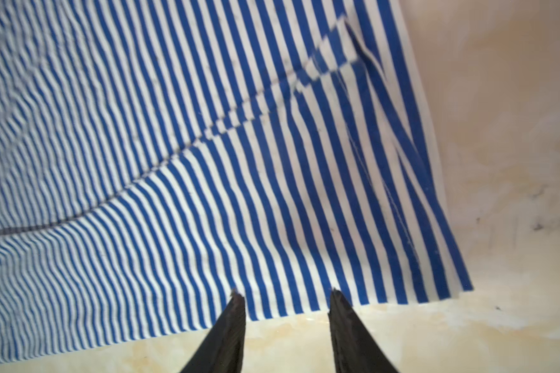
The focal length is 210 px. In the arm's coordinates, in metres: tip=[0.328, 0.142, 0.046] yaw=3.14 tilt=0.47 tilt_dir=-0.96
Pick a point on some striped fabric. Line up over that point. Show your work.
Striped fabric: at (213, 153)
Spot straight below the gripper: (300, 267)
Error right in the picture ≈ -0.054 m
Error up in the picture ≈ 0.064 m
Picture right, in the arm's axes = (cos(yaw), sin(yaw)) = (cos(3.14), sin(3.14)) = (-1.000, 0.002)
Picture up, in the arm's axes = (-sin(yaw), cos(yaw)) = (-0.002, -1.000)
Move = error right × picture right + error up × picture up = -0.054 × (-1.000, 0.002) + 0.064 × (-0.002, -1.000) = (0.054, -0.064) m
Target = tip + move = (0.328, 0.142) + (0.054, -0.064) = (0.382, 0.078) m
Length of the move = √(0.054² + (-0.064)²) = 0.084 m
Lined up to begin with (within 0.02 m)? 0.084 ≥ 0.02, so no
